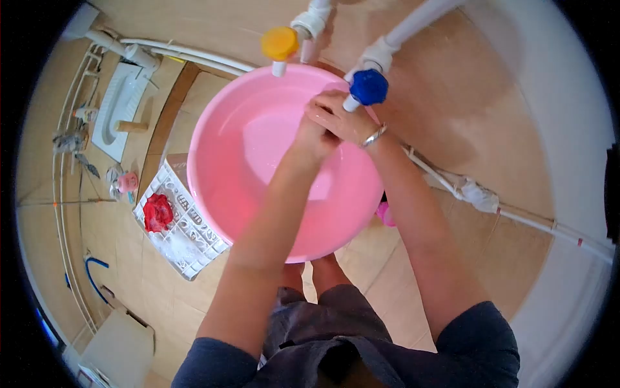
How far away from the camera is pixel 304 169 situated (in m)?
0.27

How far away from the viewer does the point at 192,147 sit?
32.4cm

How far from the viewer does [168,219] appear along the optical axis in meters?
0.45

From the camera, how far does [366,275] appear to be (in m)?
1.23

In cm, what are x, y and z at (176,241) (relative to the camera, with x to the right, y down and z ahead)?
(-44.6, 14.7, 49.0)

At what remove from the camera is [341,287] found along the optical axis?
55.8 cm

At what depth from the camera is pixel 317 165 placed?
0.28 metres

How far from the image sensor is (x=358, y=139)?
0.27 meters

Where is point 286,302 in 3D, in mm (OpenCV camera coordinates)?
(-87, 289, 473)

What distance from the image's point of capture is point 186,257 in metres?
0.51

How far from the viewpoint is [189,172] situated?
32.4 centimetres

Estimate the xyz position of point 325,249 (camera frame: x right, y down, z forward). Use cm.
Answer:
(1.4, 12.0, 42.9)
